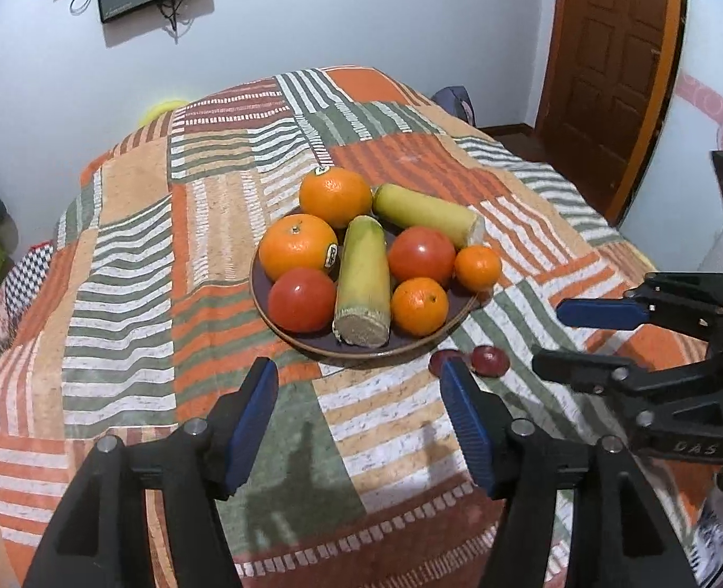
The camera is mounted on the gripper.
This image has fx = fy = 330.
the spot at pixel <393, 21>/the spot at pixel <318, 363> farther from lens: spot at pixel <393, 21>
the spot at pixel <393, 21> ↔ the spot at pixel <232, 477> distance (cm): 156.3
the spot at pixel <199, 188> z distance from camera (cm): 35.8
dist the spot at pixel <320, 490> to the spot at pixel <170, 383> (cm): 14.2
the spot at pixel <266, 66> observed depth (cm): 98.4
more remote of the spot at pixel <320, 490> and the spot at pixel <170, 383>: spot at pixel <170, 383>
